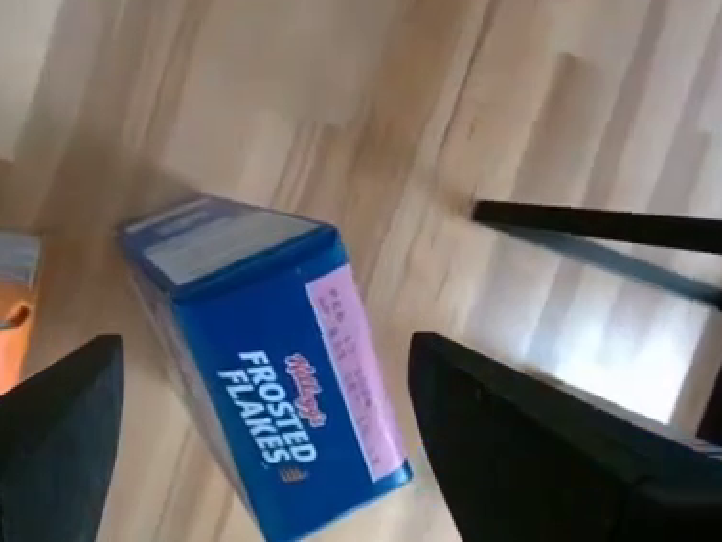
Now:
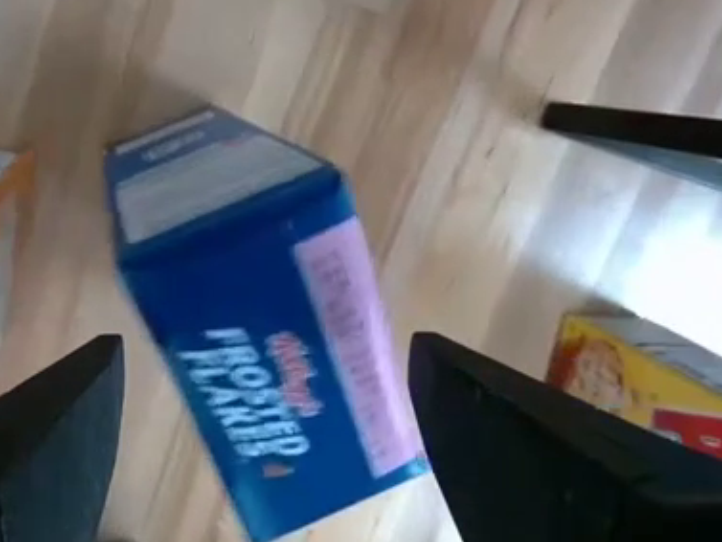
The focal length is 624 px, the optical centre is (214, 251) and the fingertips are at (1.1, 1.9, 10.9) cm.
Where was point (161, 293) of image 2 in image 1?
[201, 324]
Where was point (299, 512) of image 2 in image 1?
[310, 515]
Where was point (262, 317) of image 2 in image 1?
[279, 342]
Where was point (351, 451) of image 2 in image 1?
[352, 457]
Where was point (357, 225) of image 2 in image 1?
[349, 270]
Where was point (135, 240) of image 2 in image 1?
[180, 283]
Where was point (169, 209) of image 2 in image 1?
[201, 261]
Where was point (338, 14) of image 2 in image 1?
[308, 127]
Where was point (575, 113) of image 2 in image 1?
[499, 207]
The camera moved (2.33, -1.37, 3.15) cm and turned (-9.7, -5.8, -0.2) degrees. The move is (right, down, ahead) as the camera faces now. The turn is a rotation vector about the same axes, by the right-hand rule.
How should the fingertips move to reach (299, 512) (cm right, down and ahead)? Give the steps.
In image 1: (310, 515)
Lens distortion: small
With the camera's turn undone = (310, 515) rotated by (9.7, 5.8, 0.2) degrees = (368, 402)
Parallax in y = 402 - 512 = -110 px
Pixels from centre = 402 - 251 = 151 px
Depth = (focal length * move down - pixels from centre * move ahead) / parallax = (624 * (-1.37) - 151 * 3.15) / (-110) = (-854.88 - 475.65) / (-110) = -1330.53 / (-110) = 12.1 cm
Right of the camera = (x - centre x) * depth / focal length = (299 - 214) * 12.1 / 624 = 1.6 cm
Down from the camera = (y - centre y) * depth / focal length = (512 - 251) * 12.1 / 624 = 5.1 cm
Offset = (right, down, depth) - fingertips = (1.6, 5.1, 12.1) - (1.1, 1.9, 10.9) = (0.5, 3.2, 1.2) cm
Would the fingertips close on that exact spot? no
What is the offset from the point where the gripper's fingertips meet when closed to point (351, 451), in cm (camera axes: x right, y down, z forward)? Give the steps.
In image 1: (352, 457)
Lens distortion: small
With the camera's turn undone = (352, 457) rotated by (9.7, 5.8, 0.2) degrees = (412, 349)
Parallax in y = 349 - 451 = -102 px
Pixels from centre = 349 - 251 = 98 px
Depth = (focal length * move down - pixels from centre * move ahead) / parallax = (624 * (-1.37) - 98 * 3.15) / (-102) = (-854.88 - 308.7) / (-102) = -1163.58 / (-102) = 11.4 cm
Right of the camera = (x - centre x) * depth / focal length = (351 - 214) * 11.4 / 624 = 2.5 cm
Down from the camera = (y - centre y) * depth / focal length = (451 - 251) * 11.4 / 624 = 3.7 cm
Offset = (right, down, depth) - fingertips = (2.5, 3.7, 11.4) - (1.1, 1.9, 10.9) = (1.4, 1.8, 0.5) cm
Would the fingertips close on that exact spot? no
